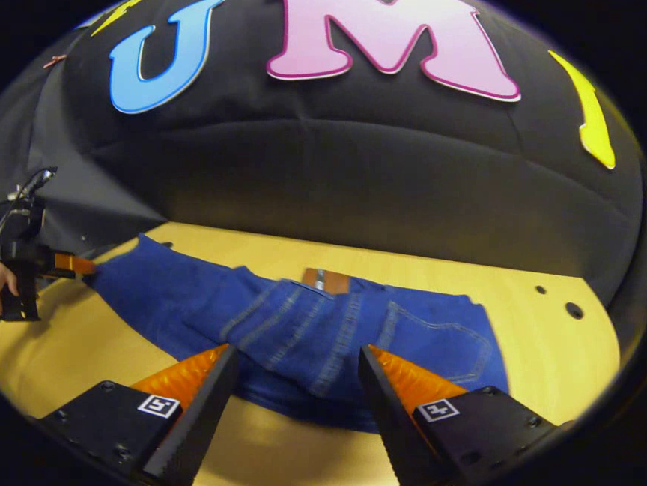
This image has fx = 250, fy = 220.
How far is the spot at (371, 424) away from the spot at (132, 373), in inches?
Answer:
10 inches
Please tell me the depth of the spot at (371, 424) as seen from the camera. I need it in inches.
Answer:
6 inches
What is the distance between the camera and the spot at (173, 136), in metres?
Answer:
0.35 metres
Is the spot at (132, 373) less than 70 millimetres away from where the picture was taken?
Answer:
nope
